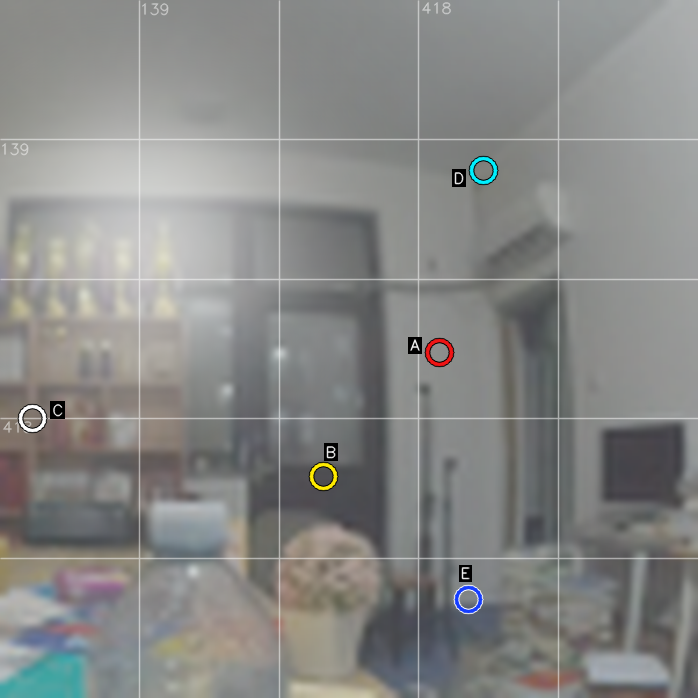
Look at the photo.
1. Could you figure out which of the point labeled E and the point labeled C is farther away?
Of the point labeled E and the point labeled C, the more distant from the viewpoint is the point labeled E.
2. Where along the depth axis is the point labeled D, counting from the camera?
In camera coordinates, the point labeled D has a depth of 4.44 metres.
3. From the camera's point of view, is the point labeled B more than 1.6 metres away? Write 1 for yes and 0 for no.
1
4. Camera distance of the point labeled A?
The point labeled A sits 4.33 metres from the camera.
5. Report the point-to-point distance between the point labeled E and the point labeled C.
Straight-line distance, the point labeled E to the point labeled C: 3.06 metres.
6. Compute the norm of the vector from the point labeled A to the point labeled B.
The actual distance between the point labeled A and the point labeled B is close to 1.17 metres.
